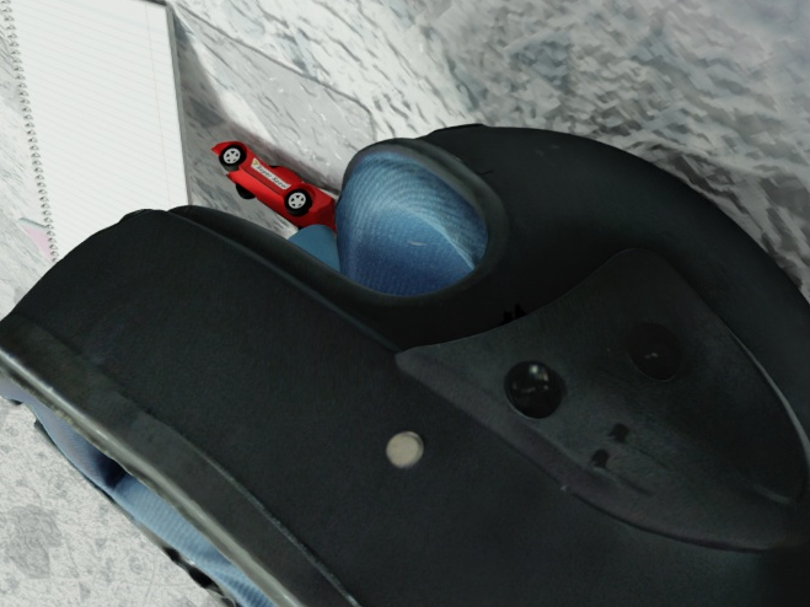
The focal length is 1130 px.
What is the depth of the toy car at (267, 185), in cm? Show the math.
Edge pixels: (212, 150), (334, 219)
Real size ≈ 8.4 cm
Apparent size = √((334 − 212)² + (219 − 150)²) = 140 px
Distance from the camera = focal length × real size ÷ apparent size = 1130 × 8.4 ÷ 140 = 67.8 cm
